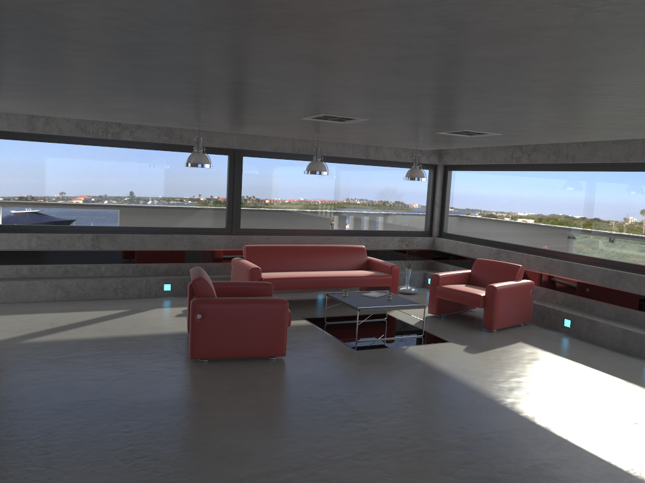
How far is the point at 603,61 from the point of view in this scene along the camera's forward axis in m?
2.83

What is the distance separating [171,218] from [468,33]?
25.0ft

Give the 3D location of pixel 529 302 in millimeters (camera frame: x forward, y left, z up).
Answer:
(8287, -3070, -902)

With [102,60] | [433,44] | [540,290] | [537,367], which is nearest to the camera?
[433,44]

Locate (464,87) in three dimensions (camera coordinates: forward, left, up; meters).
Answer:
(3.75, -0.95, 1.03)

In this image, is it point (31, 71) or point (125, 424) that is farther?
point (125, 424)

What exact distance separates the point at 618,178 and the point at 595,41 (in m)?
6.19

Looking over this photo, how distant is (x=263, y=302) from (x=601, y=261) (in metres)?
5.13

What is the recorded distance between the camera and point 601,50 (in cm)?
262

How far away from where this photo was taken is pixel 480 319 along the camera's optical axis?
337 inches

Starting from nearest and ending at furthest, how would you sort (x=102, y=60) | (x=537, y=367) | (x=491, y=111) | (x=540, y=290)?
(x=102, y=60) → (x=491, y=111) → (x=537, y=367) → (x=540, y=290)

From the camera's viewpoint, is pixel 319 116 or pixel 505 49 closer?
pixel 505 49

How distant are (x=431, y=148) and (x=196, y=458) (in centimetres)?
701

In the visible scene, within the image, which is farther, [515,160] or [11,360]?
[515,160]

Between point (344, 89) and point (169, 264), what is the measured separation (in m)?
6.06

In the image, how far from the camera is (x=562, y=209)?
8.78m

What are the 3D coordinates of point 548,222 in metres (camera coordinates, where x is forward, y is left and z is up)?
(9.04, -3.66, 0.30)

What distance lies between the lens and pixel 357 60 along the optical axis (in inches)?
122

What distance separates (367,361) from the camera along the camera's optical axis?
624cm

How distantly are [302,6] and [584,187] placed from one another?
740 cm

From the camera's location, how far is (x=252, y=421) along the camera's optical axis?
454 cm

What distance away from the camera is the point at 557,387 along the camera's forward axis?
226 inches

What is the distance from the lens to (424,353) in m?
6.64
